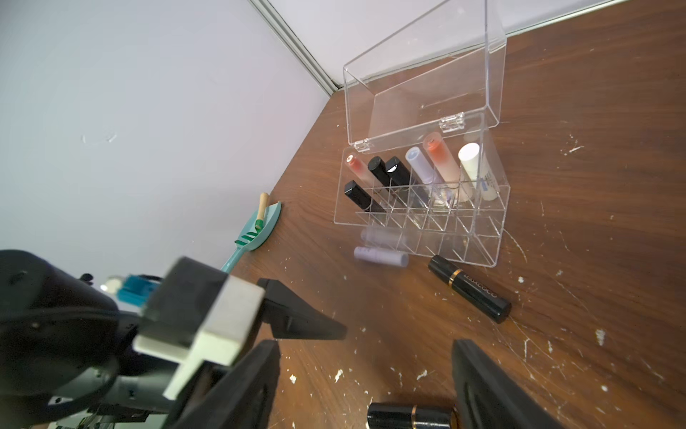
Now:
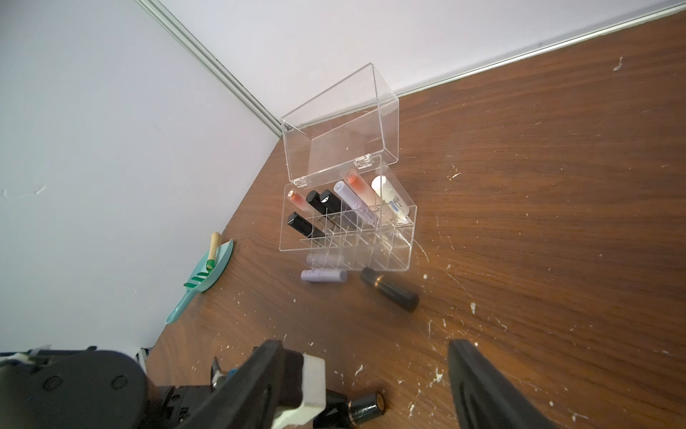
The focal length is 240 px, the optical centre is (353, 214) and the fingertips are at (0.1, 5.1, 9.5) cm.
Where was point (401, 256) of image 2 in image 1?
[487, 249]
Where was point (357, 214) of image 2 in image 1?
[429, 189]
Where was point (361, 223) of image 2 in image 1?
[433, 201]
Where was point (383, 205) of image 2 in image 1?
[467, 181]
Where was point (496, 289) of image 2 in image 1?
[645, 318]
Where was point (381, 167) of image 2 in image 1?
[475, 131]
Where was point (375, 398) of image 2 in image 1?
[448, 415]
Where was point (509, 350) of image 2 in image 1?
[668, 413]
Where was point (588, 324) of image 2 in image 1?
out of view
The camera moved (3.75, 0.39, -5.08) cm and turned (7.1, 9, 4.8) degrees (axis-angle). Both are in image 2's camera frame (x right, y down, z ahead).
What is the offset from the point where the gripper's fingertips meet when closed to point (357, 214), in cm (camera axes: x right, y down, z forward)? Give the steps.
In image 1: (429, 189)
Lens distortion: small
With the camera's turn undone = (429, 189) rotated by (-7.1, -9, -4.8) degrees = (388, 215)
Disparity in x = 388 − 357 = 31 px
Pixels from centre = 388 − 353 = 35 px
Depth = (focal length × move right − pixels from centre × move ahead) ÷ disparity = (240 × 3.75 − 35 × (-5.08)) ÷ 31 = (900 − (-177.8)) ÷ 31 = 1077.8 ÷ 31 = 34.8 cm
Right of the camera = (x − centre x) × depth ÷ focal length = (357 − 353) × 34.8 ÷ 240 = 0.6 cm
Down from the camera = (y − centre y) × depth ÷ focal length = (214 − 214) × 34.8 ÷ 240 = 0.0 cm
From the fingertips = (right, down, depth) − fingertips = (0.6, 0.0, 34.8) − (0.1, 5.1, 9.5) = (0.5, -5.1, 25.3) cm
Would the fingertips close on that exact spot? no
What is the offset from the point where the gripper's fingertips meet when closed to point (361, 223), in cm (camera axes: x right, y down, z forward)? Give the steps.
In image 1: (433, 201)
Lens distortion: small
With the camera's turn undone = (433, 201) rotated by (-7.1, -9, -4.8) degrees = (393, 226)
Disparity in x = 393 − 361 = 32 px
Pixels from centre = 393 − 353 = 40 px
Depth = (focal length × move right − pixels from centre × move ahead) ÷ disparity = (240 × 3.75 − 40 × (-5.08)) ÷ 32 = (900 − (-203.2)) ÷ 32 = 1103.2 ÷ 32 = 34.5 cm
Right of the camera = (x − centre x) × depth ÷ focal length = (361 − 353) × 34.5 ÷ 240 = 1.1 cm
Down from the camera = (y − centre y) × depth ÷ focal length = (223 − 214) × 34.5 ÷ 240 = 1.3 cm
From the fingertips = (right, down, depth) − fingertips = (1.1, 1.3, 34.5) − (0.1, 5.1, 9.5) = (1.0, -3.8, 25.0) cm
Would the fingertips close on that exact spot? no
